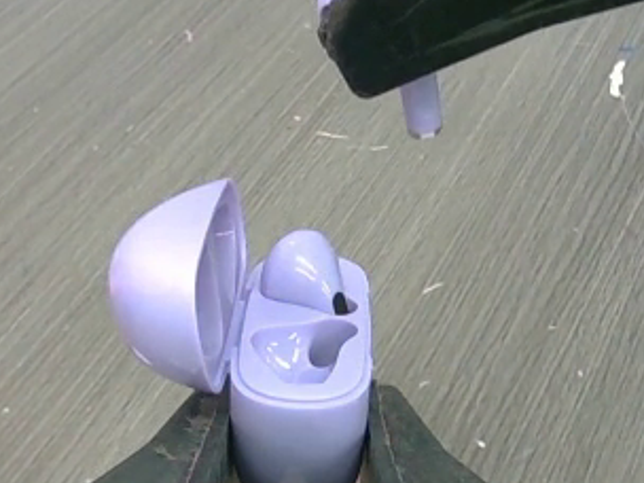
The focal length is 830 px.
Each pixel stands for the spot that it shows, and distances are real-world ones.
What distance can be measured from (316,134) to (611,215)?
0.150 meters

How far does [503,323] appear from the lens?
1.095 feet

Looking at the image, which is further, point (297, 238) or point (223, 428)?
point (297, 238)

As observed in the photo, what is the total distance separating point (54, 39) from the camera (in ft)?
1.720

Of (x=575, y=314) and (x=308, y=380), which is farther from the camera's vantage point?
(x=575, y=314)

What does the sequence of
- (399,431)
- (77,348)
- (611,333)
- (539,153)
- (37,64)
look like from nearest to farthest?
(399,431) → (611,333) → (77,348) → (539,153) → (37,64)

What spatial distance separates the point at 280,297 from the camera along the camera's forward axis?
13.4 cm

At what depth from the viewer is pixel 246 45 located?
0.494 m

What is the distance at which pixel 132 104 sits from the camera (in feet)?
1.528

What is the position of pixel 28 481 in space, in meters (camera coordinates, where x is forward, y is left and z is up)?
(0.305, 0.111, -0.091)

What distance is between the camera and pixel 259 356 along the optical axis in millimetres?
118

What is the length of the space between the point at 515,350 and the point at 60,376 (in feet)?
0.607

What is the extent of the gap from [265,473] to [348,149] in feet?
1.035

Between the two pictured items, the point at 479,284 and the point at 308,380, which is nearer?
the point at 308,380

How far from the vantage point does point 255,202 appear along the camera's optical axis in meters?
0.399

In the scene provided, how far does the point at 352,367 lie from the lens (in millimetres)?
117

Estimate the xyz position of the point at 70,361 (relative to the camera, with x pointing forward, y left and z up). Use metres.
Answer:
(0.343, 0.105, -0.050)

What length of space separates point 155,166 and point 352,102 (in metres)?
0.108

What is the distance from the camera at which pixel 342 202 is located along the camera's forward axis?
393 millimetres

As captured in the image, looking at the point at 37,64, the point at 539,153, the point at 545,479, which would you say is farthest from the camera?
the point at 37,64

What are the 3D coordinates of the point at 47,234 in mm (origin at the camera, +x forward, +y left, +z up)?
(399, 133, 3)

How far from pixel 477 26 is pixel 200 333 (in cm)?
5.8

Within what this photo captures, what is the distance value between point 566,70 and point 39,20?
332 mm
